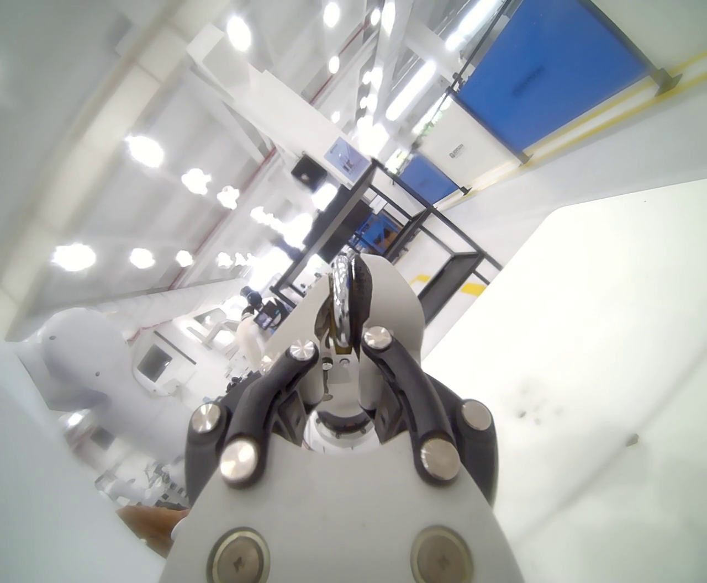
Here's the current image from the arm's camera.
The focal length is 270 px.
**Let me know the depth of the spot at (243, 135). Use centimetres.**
443.8 cm.

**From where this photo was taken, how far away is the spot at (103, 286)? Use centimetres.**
420.1 cm.

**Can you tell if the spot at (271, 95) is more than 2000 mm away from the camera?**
Yes.

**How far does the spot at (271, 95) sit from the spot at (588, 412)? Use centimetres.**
381.3 cm.

